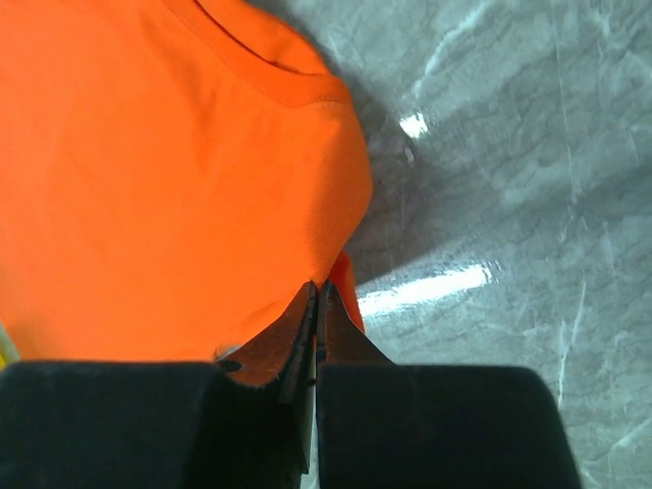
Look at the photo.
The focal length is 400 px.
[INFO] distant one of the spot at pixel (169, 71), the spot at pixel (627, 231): the spot at pixel (169, 71)
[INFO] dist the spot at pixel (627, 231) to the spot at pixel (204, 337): 29cm
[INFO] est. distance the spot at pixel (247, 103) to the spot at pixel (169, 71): 7cm
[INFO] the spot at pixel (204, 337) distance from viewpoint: 32cm
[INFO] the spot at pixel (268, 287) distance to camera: 26cm
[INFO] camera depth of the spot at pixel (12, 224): 44cm
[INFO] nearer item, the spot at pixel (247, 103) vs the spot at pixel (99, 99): the spot at pixel (247, 103)
